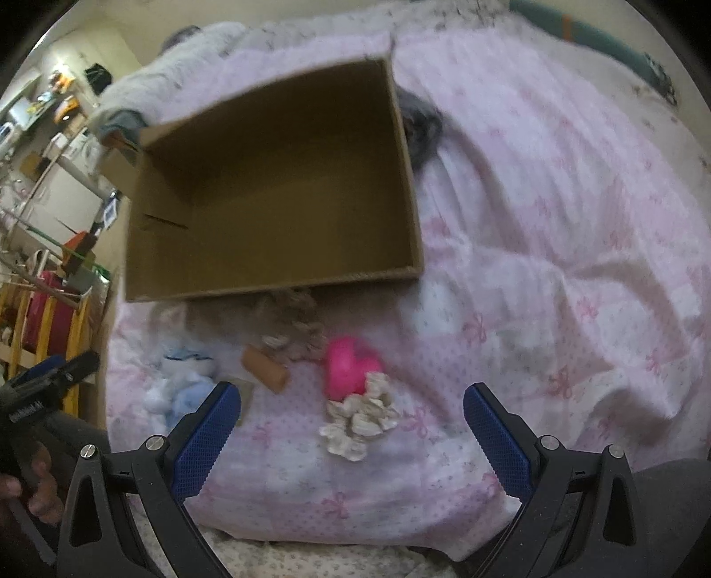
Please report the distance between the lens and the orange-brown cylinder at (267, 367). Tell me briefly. Roughly 0.230 m from the viewpoint.
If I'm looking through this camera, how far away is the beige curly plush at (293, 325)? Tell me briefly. Looks like 0.229 m.
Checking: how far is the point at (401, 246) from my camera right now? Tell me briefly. I'd say 0.245 m.
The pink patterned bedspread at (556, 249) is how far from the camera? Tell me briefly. Maybe 0.212 m.
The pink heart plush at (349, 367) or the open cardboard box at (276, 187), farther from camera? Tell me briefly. Looks like the open cardboard box.
